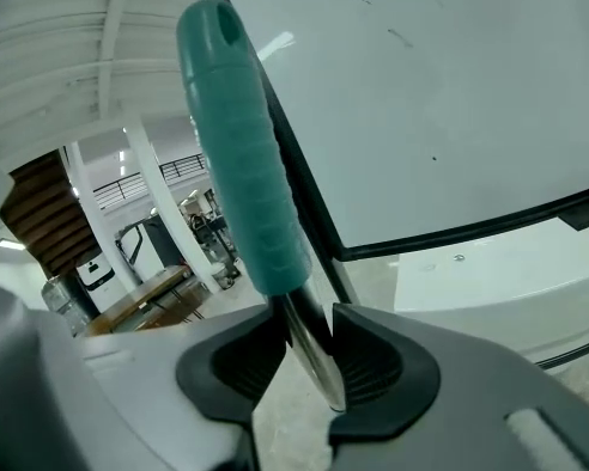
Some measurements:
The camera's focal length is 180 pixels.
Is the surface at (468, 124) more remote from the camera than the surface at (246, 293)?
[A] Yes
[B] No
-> [B] No
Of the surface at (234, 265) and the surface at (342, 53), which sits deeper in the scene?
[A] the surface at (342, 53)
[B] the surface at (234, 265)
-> [B] the surface at (234, 265)
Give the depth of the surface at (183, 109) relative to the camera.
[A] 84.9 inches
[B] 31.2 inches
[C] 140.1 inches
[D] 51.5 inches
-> [A] 84.9 inches
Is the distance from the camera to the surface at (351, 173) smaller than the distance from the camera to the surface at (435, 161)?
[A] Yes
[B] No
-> [B] No
